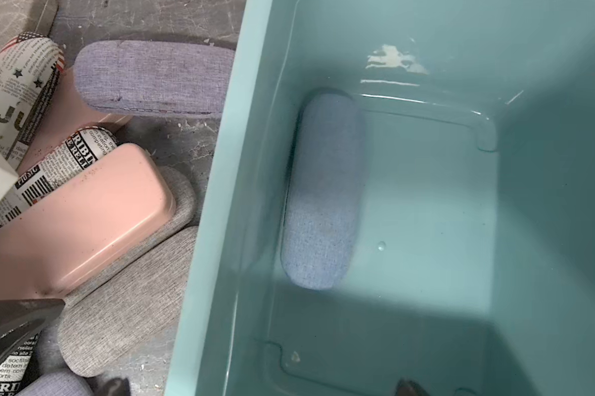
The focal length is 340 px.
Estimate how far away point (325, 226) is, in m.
0.276
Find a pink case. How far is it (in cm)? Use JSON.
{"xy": [110, 206], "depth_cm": 27.2}
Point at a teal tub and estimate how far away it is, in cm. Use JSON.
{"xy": [542, 40], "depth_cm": 22.5}
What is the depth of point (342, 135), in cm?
28.9
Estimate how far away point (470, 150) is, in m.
0.307
